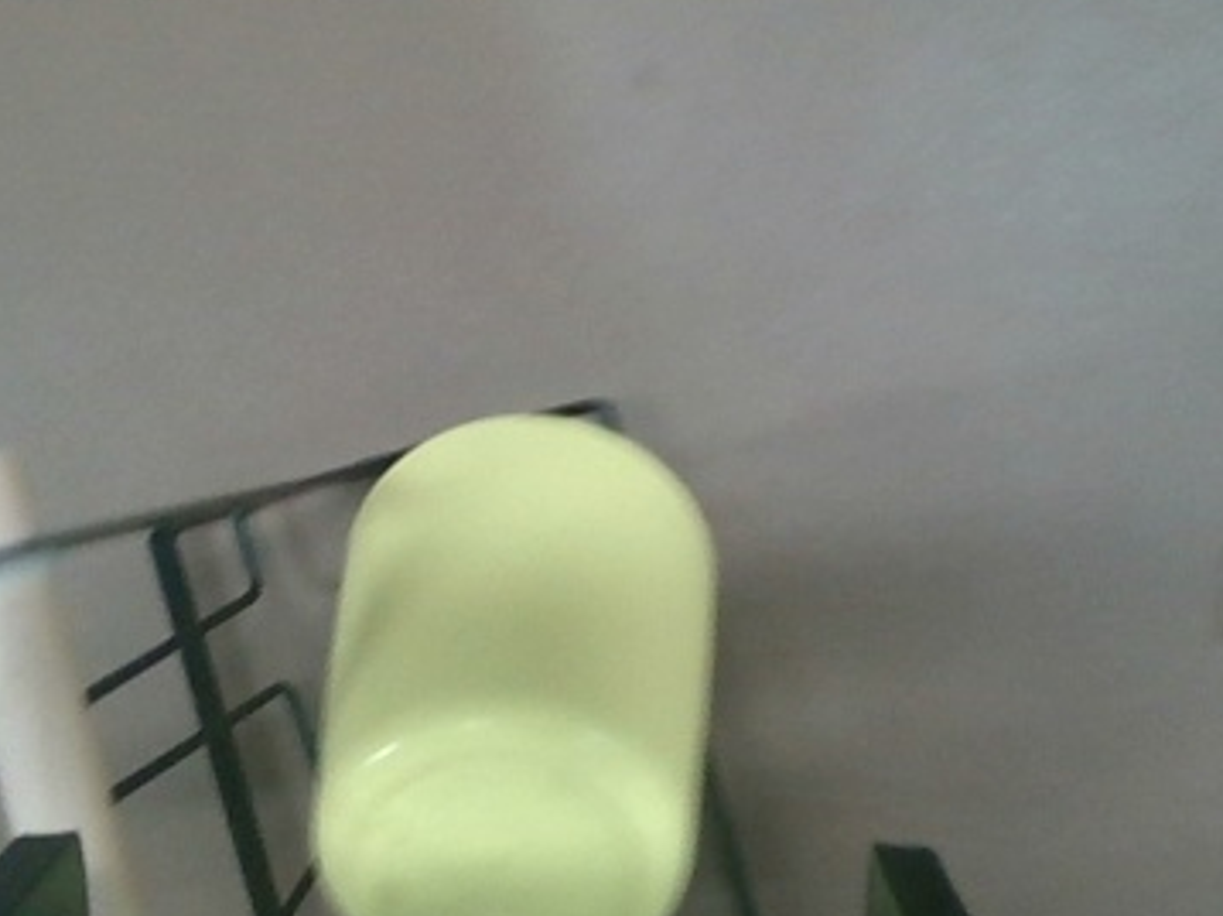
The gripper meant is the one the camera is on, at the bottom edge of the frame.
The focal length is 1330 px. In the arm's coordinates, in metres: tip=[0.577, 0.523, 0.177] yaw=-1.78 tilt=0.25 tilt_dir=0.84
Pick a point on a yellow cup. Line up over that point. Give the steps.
Yellow cup: pixel (517, 692)
Spot straight below the gripper: (542, 804)
Offset right in the picture ≈ -0.003 m
Offset up in the picture ≈ 0.016 m
Picture right, in the arm's axes = (cos(yaw), sin(yaw)) = (cos(-1.78), sin(-1.78)) = (-0.208, -0.978)
Picture up, in the arm's axes = (-sin(yaw), cos(yaw)) = (0.978, -0.208)
Move = offset right × picture right + offset up × picture up = -0.003 × (-0.208, -0.978) + 0.016 × (0.978, -0.208) = (0.016, 0.000) m
Target = tip + move = (0.577, 0.523) + (0.016, 0.000) = (0.593, 0.523) m
Distance to move = √(0.016² + 0.000²) = 0.016 m
Lined up before the move (within 0.02 m)? 0.016 < 0.02, so yes
